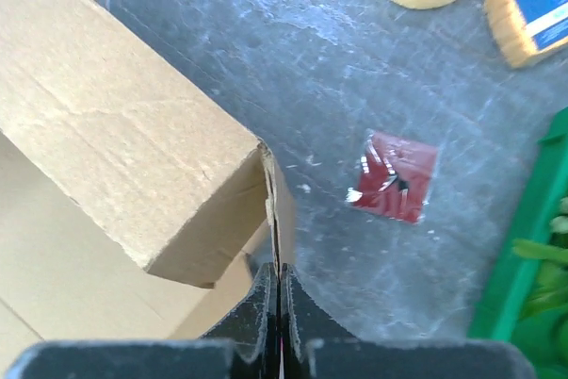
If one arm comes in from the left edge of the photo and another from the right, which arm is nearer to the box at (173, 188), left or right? left
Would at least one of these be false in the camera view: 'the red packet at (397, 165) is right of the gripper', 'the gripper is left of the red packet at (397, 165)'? no
